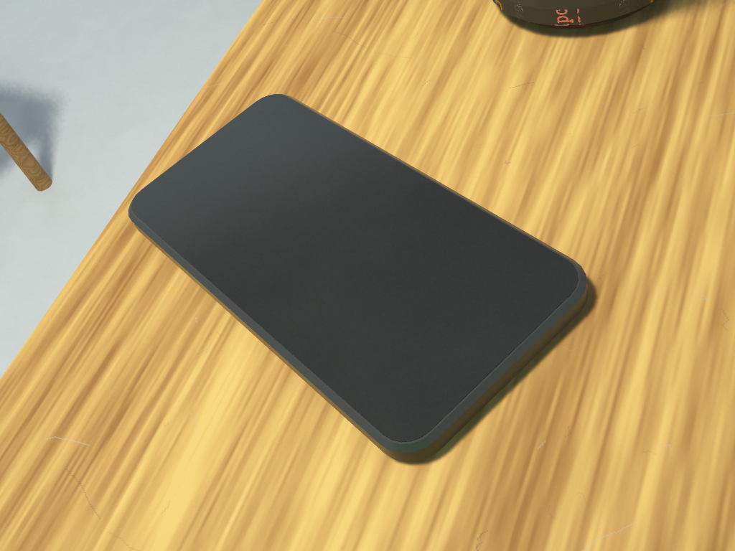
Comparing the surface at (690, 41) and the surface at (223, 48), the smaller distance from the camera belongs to the surface at (690, 41).
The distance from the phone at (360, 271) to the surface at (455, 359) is 4.3 centimetres.
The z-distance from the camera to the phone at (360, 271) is 25.0 centimetres.
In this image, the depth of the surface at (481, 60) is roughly 30.8 centimetres.
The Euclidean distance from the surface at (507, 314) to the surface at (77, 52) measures 158.2 centimetres.
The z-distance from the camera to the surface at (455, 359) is 22.3 centimetres.
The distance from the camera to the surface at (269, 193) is 28.2 centimetres.
